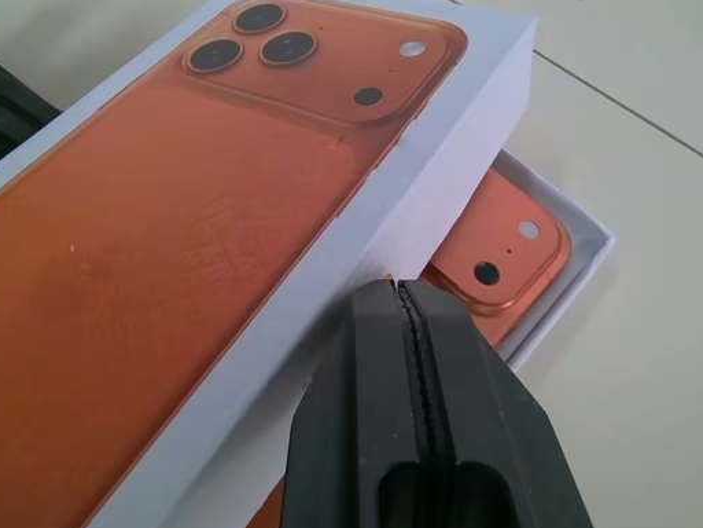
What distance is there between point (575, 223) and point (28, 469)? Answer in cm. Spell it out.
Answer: Fifteen centimetres
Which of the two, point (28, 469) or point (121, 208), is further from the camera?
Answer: Point (121, 208)
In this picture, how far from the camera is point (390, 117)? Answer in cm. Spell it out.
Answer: Eleven centimetres
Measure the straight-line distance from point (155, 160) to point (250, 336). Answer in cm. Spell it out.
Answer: Five centimetres
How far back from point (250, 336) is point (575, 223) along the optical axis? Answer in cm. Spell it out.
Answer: Eight centimetres
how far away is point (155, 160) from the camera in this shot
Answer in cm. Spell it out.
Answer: Twelve centimetres
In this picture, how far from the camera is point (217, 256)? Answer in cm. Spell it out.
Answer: Ten centimetres
